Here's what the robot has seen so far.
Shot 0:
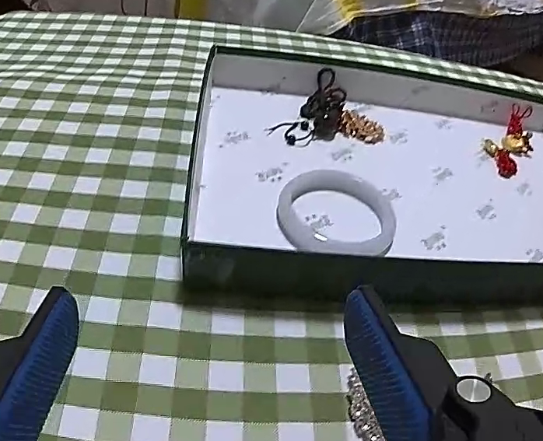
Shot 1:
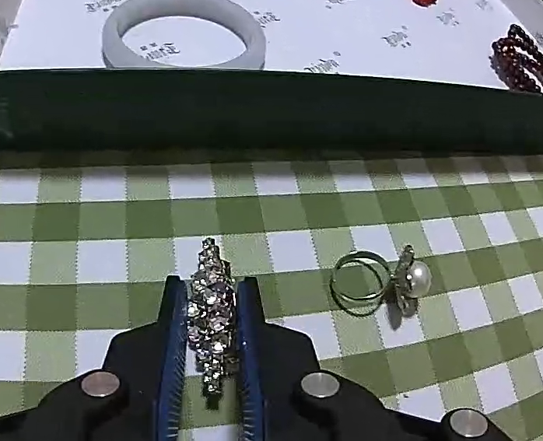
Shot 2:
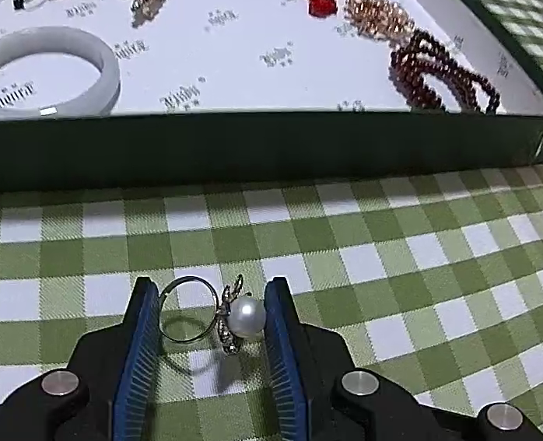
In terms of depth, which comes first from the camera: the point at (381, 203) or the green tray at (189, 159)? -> the green tray at (189, 159)
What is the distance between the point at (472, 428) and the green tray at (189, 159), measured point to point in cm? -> 12.0 centimetres
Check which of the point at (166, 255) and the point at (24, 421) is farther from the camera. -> the point at (166, 255)
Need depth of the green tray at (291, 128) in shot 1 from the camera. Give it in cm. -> 16.3 centimetres
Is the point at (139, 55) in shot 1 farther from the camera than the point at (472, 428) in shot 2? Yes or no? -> yes
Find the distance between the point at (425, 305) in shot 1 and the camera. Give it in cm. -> 14.9 centimetres
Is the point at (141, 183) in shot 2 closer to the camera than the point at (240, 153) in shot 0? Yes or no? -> yes
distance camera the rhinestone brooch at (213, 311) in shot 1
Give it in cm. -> 12.7 centimetres
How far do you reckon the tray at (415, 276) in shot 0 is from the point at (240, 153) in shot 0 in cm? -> 14.4 centimetres
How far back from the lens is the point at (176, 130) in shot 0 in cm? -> 32.1 centimetres
